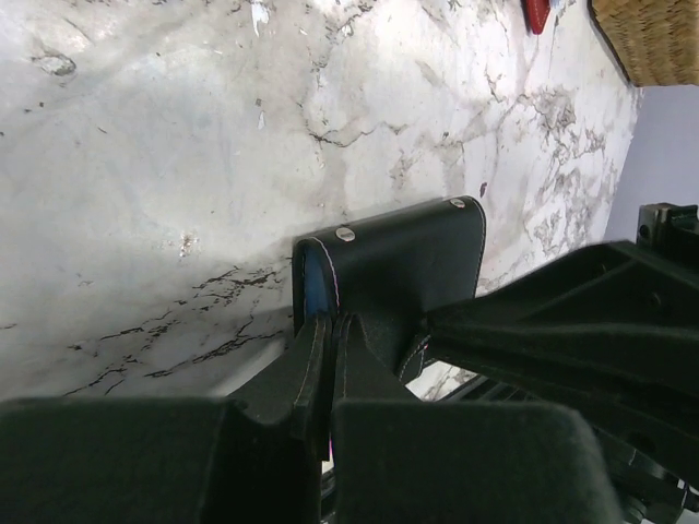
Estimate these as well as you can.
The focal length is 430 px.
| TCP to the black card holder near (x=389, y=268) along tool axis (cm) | 2.0 |
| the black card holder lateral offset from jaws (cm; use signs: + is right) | +2.0 |
